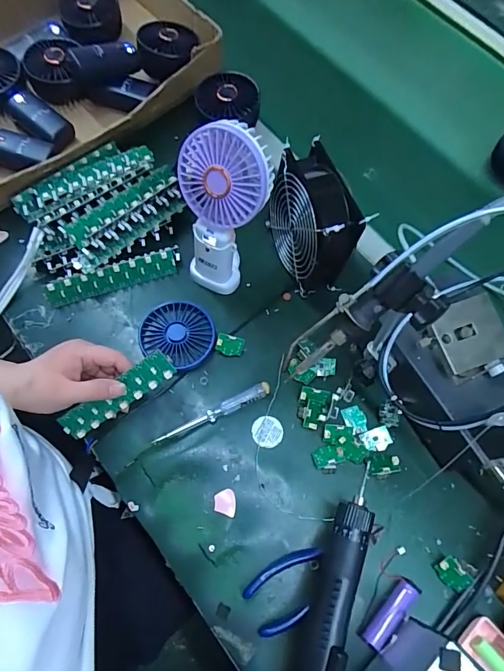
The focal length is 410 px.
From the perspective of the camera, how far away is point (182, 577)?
0.379 m

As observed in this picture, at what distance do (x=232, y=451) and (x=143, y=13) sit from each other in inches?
27.65

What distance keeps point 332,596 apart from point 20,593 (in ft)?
0.848

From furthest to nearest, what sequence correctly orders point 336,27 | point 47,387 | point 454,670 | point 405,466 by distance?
point 336,27, point 405,466, point 47,387, point 454,670

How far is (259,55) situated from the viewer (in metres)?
0.774

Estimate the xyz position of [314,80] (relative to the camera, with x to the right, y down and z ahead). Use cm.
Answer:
(10.1, -42.5, 76.6)

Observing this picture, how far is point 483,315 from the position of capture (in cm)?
42.3

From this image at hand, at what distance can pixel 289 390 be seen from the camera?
1.519ft

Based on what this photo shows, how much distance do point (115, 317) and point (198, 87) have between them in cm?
33.9

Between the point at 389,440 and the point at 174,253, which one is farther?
the point at 174,253

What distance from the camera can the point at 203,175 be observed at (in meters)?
0.393

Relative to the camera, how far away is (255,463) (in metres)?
0.432

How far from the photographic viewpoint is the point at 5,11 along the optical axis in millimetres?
609

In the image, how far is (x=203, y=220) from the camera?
1.397ft

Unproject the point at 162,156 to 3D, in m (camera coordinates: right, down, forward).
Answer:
(-0.126, -0.242, 0.590)

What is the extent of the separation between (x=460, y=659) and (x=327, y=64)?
2.643ft

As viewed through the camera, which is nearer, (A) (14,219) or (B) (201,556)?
(B) (201,556)

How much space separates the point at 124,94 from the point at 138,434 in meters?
0.463

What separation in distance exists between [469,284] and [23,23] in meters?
0.685

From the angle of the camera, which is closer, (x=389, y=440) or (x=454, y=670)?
(x=454, y=670)

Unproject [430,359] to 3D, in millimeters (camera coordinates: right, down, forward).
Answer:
(175, 27, 425)

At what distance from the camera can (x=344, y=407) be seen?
0.463 metres

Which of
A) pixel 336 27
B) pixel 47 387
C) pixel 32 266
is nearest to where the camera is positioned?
pixel 47 387
